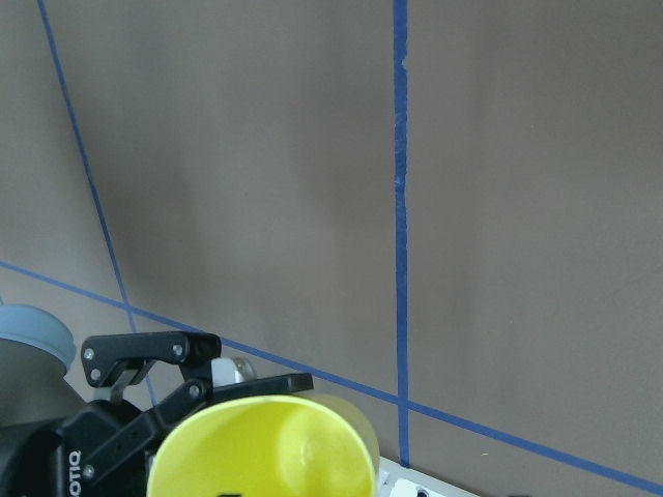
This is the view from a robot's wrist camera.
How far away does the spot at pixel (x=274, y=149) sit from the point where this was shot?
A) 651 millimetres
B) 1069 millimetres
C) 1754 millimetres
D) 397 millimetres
D) 397 millimetres

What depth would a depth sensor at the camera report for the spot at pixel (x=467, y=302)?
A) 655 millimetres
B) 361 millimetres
B) 361 millimetres

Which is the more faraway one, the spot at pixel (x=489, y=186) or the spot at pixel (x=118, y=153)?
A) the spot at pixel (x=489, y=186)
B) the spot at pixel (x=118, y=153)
B) the spot at pixel (x=118, y=153)

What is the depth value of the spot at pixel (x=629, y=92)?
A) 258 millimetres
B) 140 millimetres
A) 258 millimetres

